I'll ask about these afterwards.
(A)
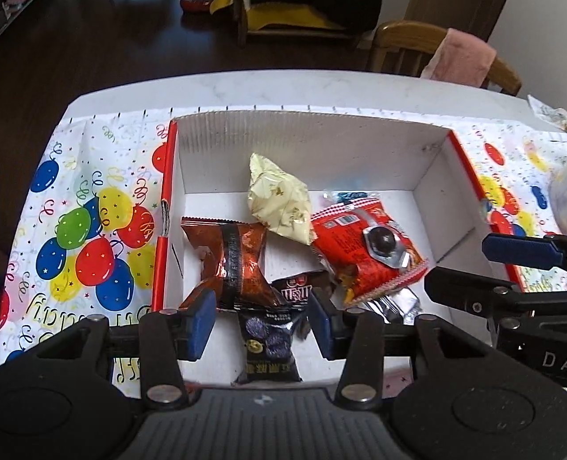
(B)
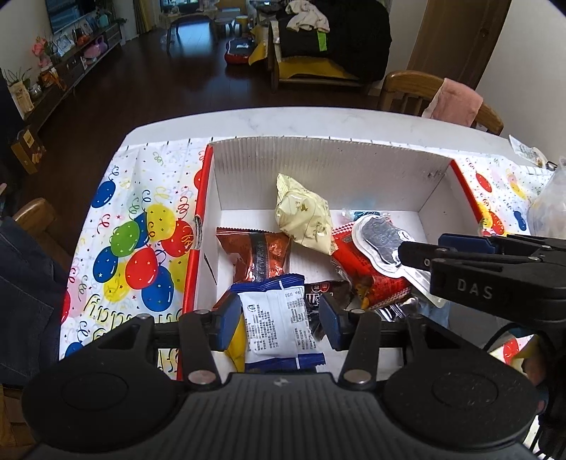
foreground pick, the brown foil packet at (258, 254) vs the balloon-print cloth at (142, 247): brown foil packet
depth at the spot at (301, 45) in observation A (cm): 185
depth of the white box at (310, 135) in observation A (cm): 30
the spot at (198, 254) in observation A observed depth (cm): 30
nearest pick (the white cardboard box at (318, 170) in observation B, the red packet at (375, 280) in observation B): red packet
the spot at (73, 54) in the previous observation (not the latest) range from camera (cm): 165
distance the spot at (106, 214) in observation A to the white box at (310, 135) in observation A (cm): 22
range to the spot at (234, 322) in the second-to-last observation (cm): 29
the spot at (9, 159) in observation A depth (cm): 118
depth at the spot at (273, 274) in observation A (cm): 31
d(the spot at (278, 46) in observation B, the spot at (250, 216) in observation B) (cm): 165
